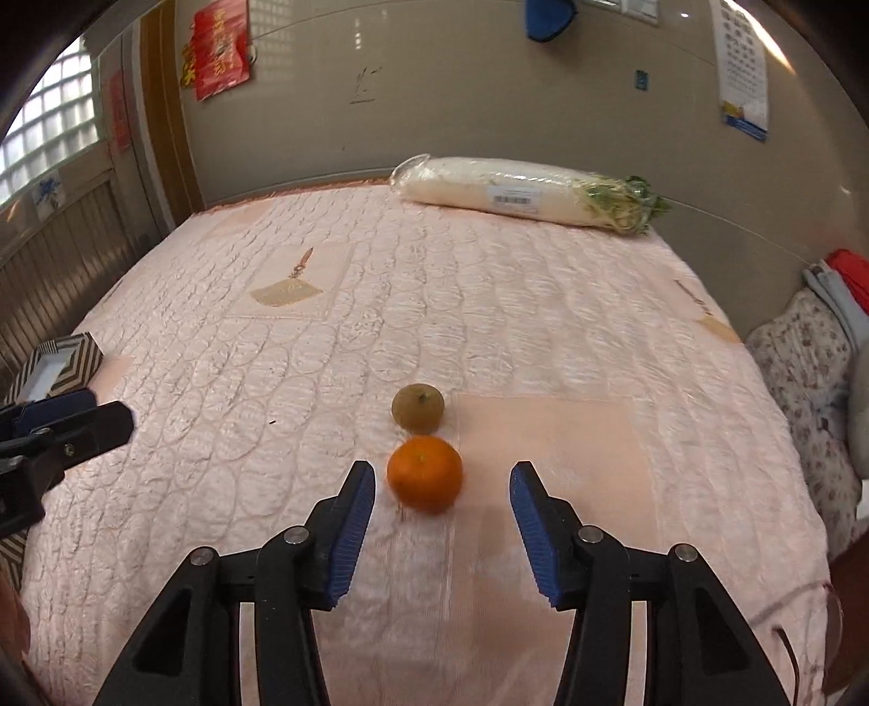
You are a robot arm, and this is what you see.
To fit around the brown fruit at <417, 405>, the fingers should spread 25 millimetres.
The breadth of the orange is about 32 millimetres.
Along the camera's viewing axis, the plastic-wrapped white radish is 312 millimetres out.
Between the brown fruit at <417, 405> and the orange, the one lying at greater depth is the brown fruit.
